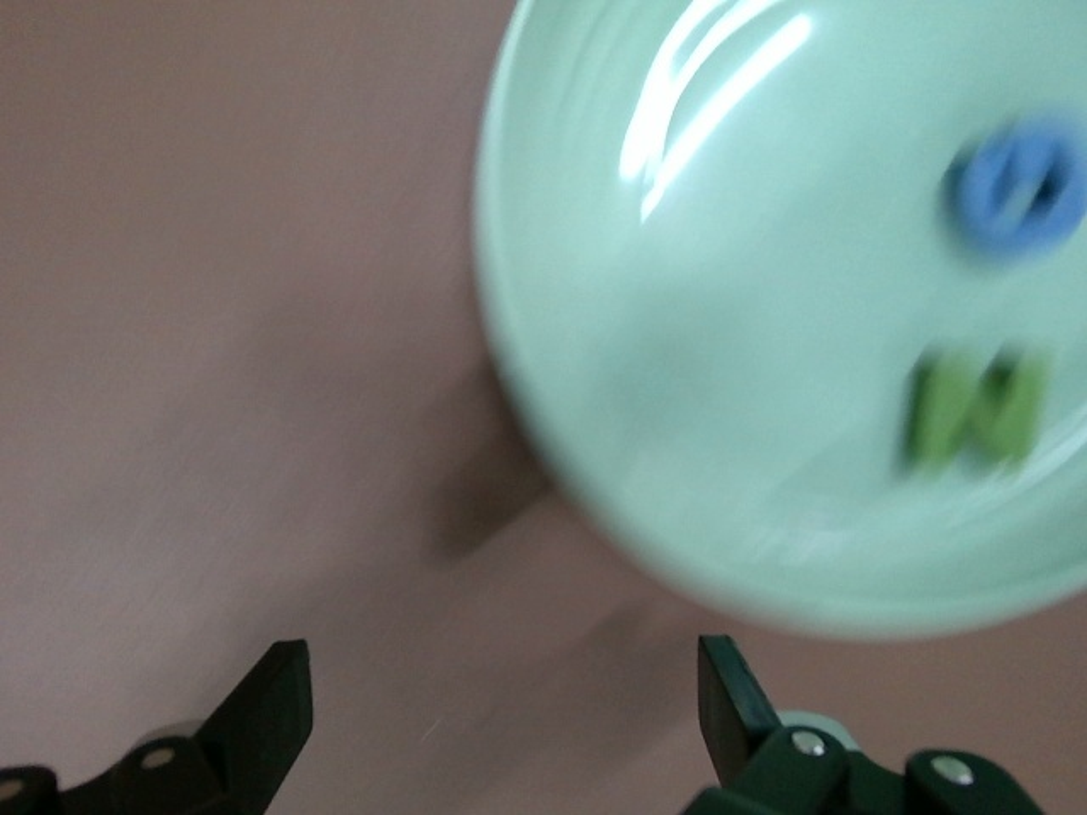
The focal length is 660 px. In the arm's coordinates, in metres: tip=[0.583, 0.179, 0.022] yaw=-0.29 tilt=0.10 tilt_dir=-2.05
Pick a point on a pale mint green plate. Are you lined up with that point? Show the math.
Pale mint green plate: pixel (726, 267)
Where the gripper would land: (510, 598)
Gap right in the picture ≈ 0.057 m
Gap up in the picture ≈ 0.093 m
Picture right, in the arm's axes = (cos(yaw), sin(yaw)) = (cos(-0.29), sin(-0.29)) = (0.958, -0.286)
Picture up, in the arm's axes = (-sin(yaw), cos(yaw)) = (0.286, 0.958)
Move = gap right × picture right + gap up × picture up = 0.057 × (0.958, -0.286) + 0.093 × (0.286, 0.958) = (0.081, 0.073) m
Target = tip + move = (0.583, 0.179) + (0.081, 0.073) = (0.664, 0.252) m
Length of the move = √(0.081² + 0.073²) = 0.109 m
Lined up (within 0.02 m)? 0.109 ≥ 0.02, so no
